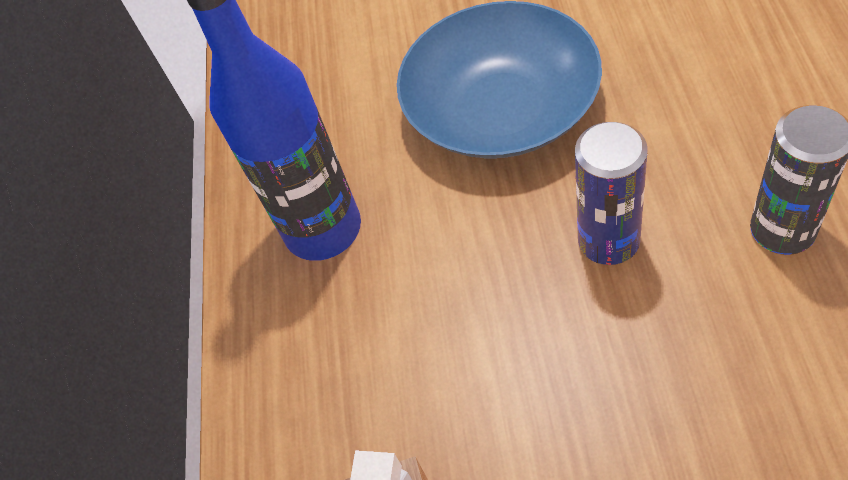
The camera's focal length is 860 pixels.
Input: Where along the depth axis is the can at x=610, y=191, counting from the camera in cm? Format: JSON
Output: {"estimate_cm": 64.5}
Input: How far away does the bowl at x=499, y=79 sit from the point where this was shot in cm? Format: JSON
Output: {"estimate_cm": 86.9}
Input: Pick the farther one: the point at x=325, y=195 or the point at x=380, y=42. Format: JSON
Output: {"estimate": "point at x=380, y=42"}
Input: The point at x=55, y=329 vs the point at x=657, y=161, which is nearer the lens? Format: JSON
Output: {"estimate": "point at x=657, y=161"}
